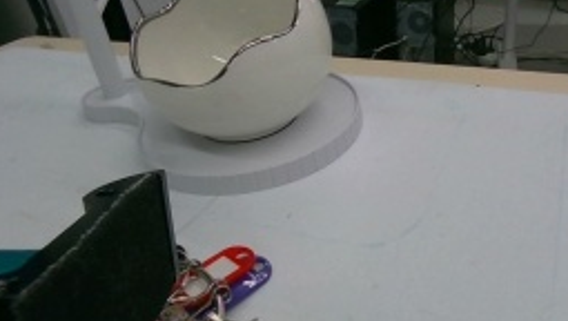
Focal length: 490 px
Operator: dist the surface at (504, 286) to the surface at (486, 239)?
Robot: 3.2 centimetres
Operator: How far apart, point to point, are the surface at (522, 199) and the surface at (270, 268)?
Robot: 14.6 centimetres
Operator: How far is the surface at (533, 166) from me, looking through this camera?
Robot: 28.2 centimetres
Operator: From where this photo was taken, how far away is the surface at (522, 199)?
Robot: 25.9 centimetres
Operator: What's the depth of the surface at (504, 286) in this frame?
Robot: 21.4 centimetres
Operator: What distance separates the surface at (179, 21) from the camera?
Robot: 37.3 centimetres
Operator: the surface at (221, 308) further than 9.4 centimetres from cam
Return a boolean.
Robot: True
